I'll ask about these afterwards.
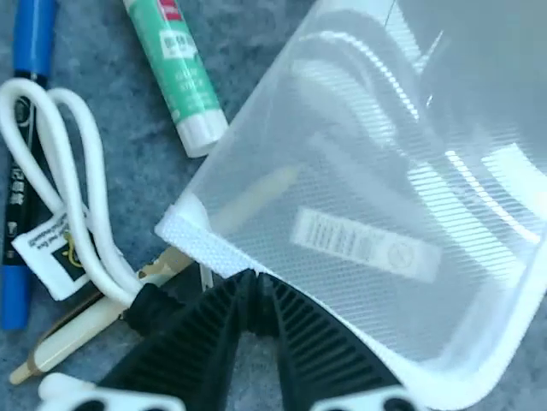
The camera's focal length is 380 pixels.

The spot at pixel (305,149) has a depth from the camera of 0.163m.
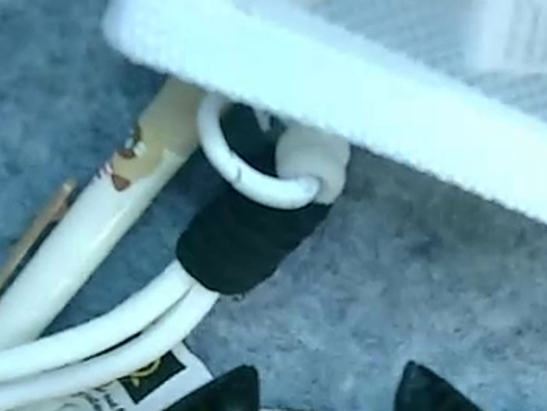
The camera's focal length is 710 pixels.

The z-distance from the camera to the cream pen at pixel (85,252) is 0.136m.
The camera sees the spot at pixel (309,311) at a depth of 0.149m.
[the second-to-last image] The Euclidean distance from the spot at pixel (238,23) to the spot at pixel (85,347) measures 0.148m.
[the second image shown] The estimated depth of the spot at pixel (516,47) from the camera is 0.119m.
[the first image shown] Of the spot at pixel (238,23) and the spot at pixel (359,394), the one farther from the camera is the spot at pixel (238,23).
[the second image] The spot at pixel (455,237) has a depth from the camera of 0.139m.
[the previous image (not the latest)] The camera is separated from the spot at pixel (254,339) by 0.165m.
